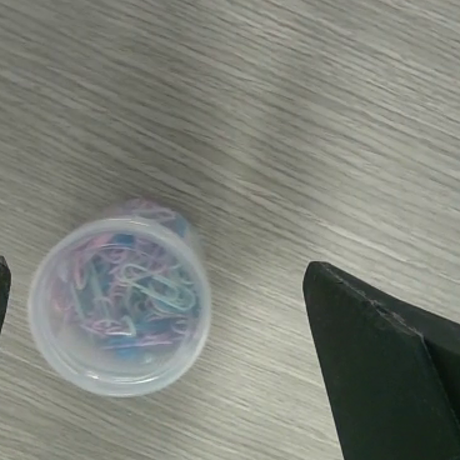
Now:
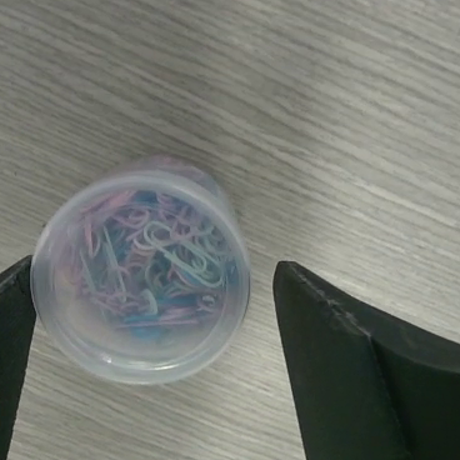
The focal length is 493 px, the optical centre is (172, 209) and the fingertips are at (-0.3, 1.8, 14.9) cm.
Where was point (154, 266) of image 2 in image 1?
[133, 295]
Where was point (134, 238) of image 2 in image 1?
[115, 272]
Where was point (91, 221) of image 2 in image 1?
[79, 258]
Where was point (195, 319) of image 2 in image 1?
[169, 340]
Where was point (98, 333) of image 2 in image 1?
[86, 353]
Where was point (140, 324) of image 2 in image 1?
[122, 345]
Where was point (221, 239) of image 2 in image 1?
[188, 273]
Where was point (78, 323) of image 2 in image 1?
[69, 345]
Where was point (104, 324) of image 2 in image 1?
[92, 346]
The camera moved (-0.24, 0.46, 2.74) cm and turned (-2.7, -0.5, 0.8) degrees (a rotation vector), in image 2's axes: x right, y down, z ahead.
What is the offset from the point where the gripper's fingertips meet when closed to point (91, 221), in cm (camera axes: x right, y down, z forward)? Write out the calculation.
Match in image 1: (79, 258)
Lens distortion: too large to triangulate
Depth ≈ 13.3 cm
Right of the camera = (x − centre x) × depth / focal length = (91 − 172) × 13.3 / 493 = -2.2 cm
Down from the camera = (y − centre y) × depth / focal length = (221 − 209) × 13.3 / 493 = 0.3 cm
Offset = (right, down, depth) − fingertips = (-2.2, 0.3, 13.3) − (-0.3, 1.8, 14.9) = (-1.9, -1.5, -1.6) cm
Would the fingertips close on that exact spot? no
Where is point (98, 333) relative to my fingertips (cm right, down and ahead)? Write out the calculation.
Match in image 1: (86, 353)
Lens distortion: small
With the camera's turn undone = (86, 353) rotated by (2.7, 0.5, -0.8) degrees = (93, 329)
Shift in x = 93 − 98 = -5 px, too small to triangulate
Depth ≈ 14.0 cm
Right of the camera = (x − centre x) × depth / focal length = (98 − 172) × 14.0 / 493 = -2.1 cm
Down from the camera = (y − centre y) × depth / focal length = (333 − 209) × 14.0 / 493 = 3.5 cm
Offset = (right, down, depth) − fingertips = (-2.1, 3.5, 14.0) − (-0.3, 1.8, 14.9) = (-1.8, 1.7, -0.9) cm
Would the fingertips close on that exact spot? yes
